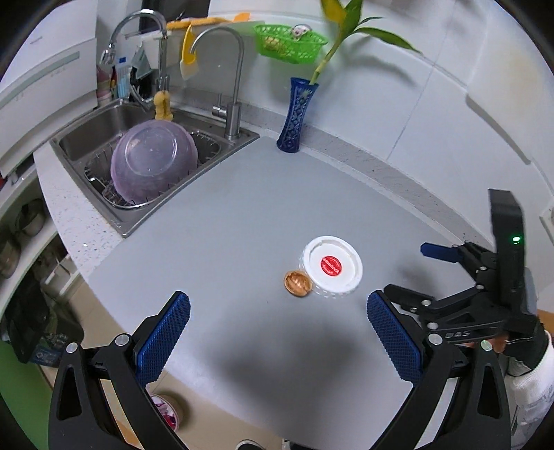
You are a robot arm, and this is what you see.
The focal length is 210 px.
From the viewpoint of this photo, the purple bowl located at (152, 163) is 0.335 meters away.
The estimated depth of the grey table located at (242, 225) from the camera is 0.323 meters.
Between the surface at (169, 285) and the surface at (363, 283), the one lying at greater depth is the surface at (363, 283).
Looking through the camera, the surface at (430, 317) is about 0.128 meters away.
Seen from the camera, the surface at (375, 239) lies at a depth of 0.362 meters.
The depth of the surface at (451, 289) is 0.328 meters.
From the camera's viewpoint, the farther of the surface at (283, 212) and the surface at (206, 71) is the surface at (206, 71).
